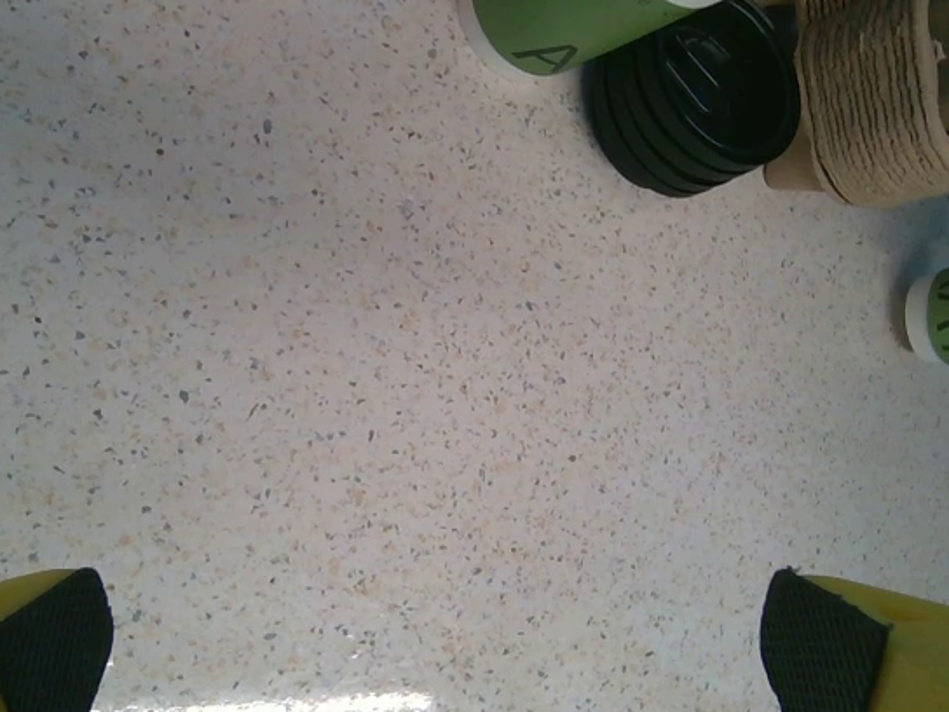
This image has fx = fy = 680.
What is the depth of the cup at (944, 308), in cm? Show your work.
Physical size: about 6.1 cm
Edges: (944, 271), (944, 363)
Size in the image = 363 - 271 = 92 px
Depth = focal length * physical size / size in the image = 680 * 6.1 / 92 = 45.1 cm
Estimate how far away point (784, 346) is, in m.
0.40
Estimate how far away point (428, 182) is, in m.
0.29
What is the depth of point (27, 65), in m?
0.22
